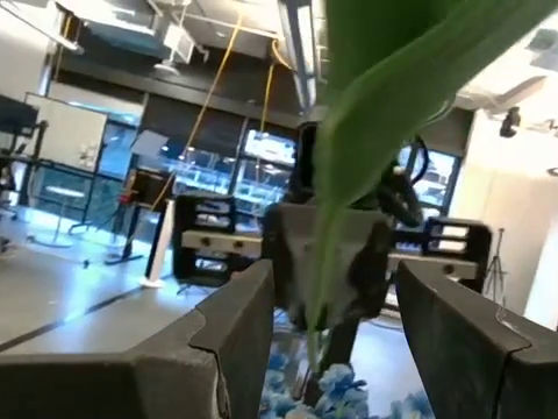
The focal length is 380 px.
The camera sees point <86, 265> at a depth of 402.2 cm.
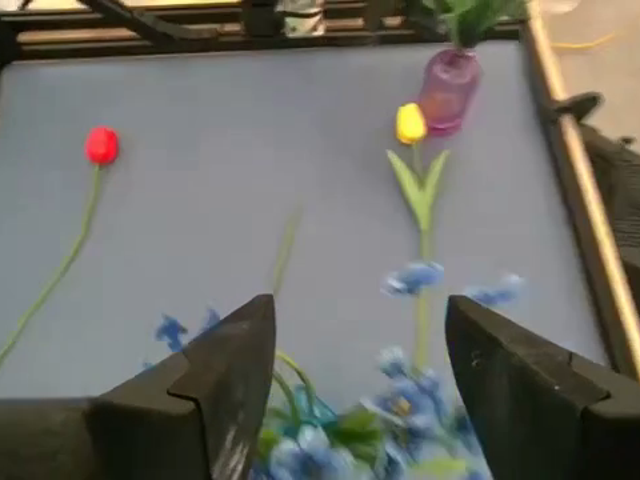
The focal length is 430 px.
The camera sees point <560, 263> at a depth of 49.8 cm.
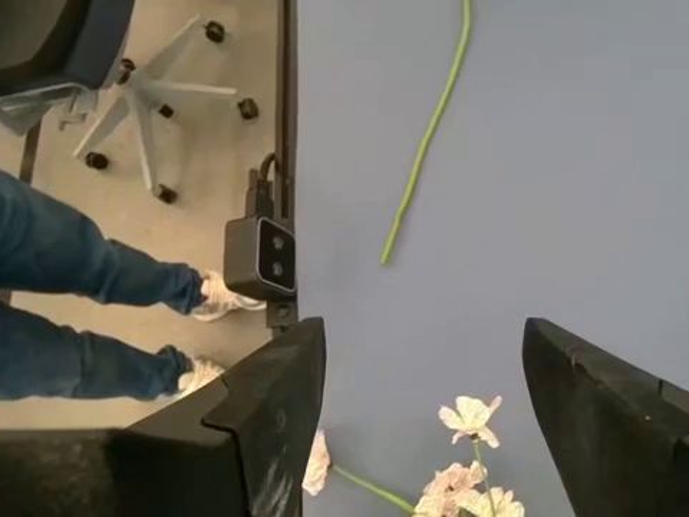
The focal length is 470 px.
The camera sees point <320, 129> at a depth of 36.8 cm.
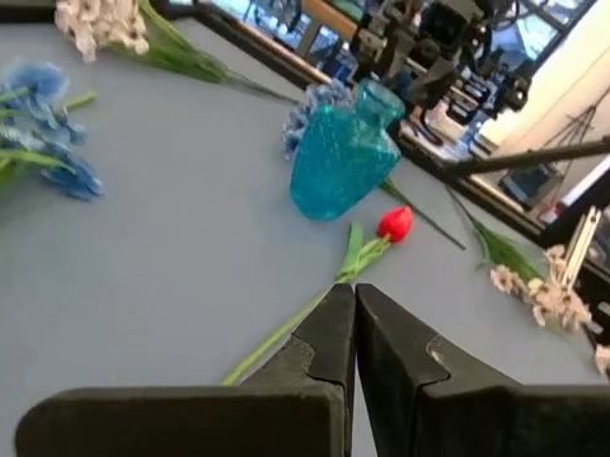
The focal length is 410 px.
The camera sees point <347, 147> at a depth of 34.8 cm.
